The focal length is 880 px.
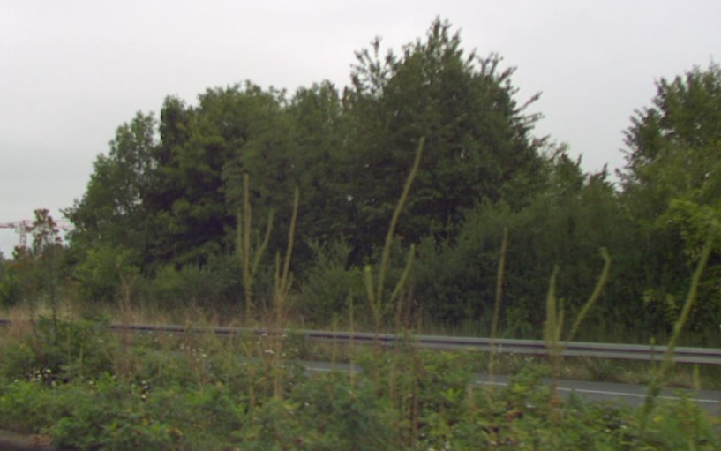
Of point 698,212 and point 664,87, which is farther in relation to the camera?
point 664,87

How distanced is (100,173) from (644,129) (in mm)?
26642

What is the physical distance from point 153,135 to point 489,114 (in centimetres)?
2116

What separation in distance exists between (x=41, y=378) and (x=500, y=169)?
2704cm

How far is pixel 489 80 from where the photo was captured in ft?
108

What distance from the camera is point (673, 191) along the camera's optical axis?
23639 millimetres

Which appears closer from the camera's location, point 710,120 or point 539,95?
point 710,120

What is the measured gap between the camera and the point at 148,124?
46583 millimetres

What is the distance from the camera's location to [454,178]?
103ft

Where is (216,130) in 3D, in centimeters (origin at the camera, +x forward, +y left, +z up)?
(4359, 722, 464)

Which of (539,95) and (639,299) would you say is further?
(539,95)

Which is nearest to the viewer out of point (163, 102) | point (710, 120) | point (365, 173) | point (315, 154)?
point (710, 120)

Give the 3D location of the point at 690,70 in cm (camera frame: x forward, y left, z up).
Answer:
(3058, -1044, 484)

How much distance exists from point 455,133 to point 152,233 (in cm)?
1708

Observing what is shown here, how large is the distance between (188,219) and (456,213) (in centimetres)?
1342

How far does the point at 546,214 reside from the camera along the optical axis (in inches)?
999

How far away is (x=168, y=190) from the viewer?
43314 millimetres

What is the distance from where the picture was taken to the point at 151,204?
5365cm

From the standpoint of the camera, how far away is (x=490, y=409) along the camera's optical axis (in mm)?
12906

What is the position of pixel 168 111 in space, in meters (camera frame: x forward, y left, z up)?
(44.65, 9.94, 5.74)

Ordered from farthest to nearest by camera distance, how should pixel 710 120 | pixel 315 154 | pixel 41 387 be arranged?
pixel 315 154
pixel 710 120
pixel 41 387

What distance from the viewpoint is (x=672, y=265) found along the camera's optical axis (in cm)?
2279

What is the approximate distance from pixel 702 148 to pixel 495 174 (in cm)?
674
